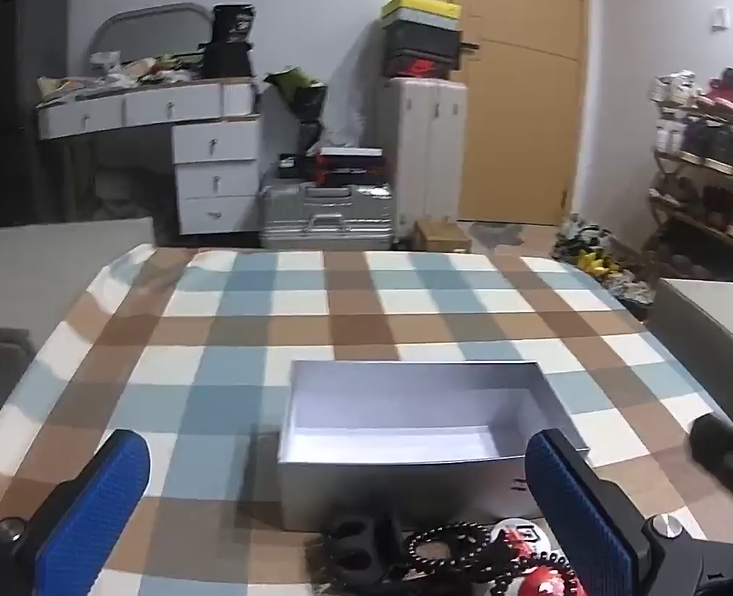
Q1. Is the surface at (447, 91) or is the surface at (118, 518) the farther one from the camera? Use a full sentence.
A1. Comparing how far the surface at (447, 91) and the surface at (118, 518) are from the camera, the farther is the surface at (447, 91).

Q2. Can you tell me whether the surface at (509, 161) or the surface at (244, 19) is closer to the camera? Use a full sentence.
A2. Between the surface at (244, 19) and the surface at (509, 161), the nearer to the camera turns out to be the surface at (244, 19).

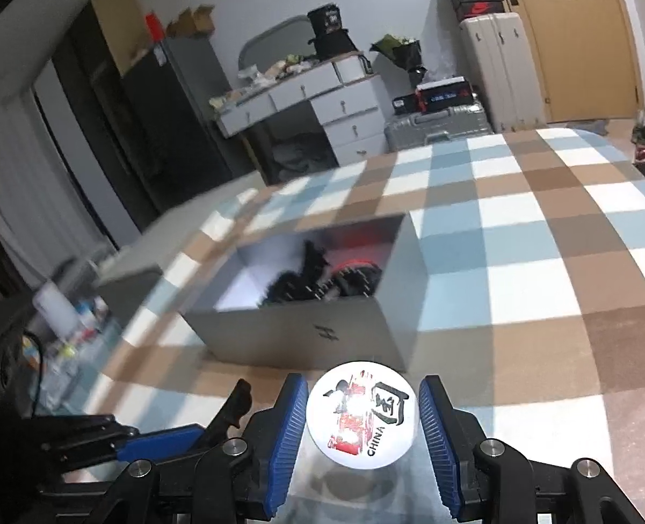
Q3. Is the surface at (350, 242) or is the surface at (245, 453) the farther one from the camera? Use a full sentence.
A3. Comparing how far the surface at (350, 242) and the surface at (245, 453) are from the camera, the farther is the surface at (350, 242).

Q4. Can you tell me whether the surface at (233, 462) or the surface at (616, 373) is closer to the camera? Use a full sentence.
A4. Between the surface at (616, 373) and the surface at (233, 462), the nearer to the camera turns out to be the surface at (233, 462).

